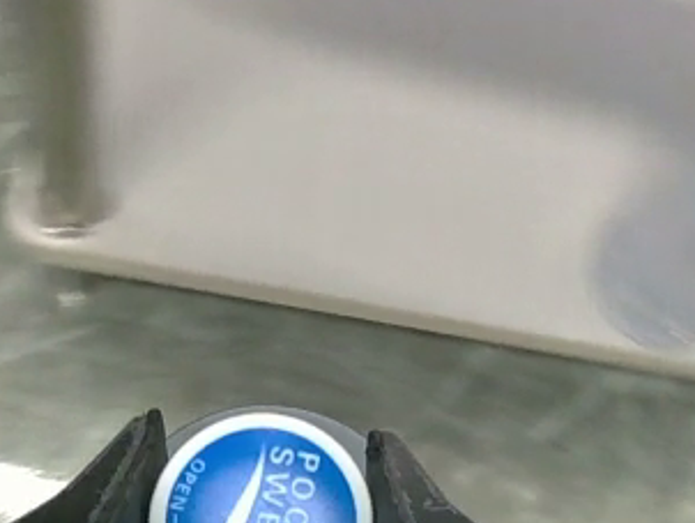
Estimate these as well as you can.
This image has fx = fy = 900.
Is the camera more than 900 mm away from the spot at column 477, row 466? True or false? false
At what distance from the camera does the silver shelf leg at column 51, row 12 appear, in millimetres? About 224 mm.
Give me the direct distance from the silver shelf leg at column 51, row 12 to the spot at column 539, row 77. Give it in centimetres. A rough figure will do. 25 cm
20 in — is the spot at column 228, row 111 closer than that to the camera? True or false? true
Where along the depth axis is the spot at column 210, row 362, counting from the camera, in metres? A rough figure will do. Maybe 0.39 m.
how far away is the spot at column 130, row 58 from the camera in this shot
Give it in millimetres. Roughly 364 mm from the viewpoint.
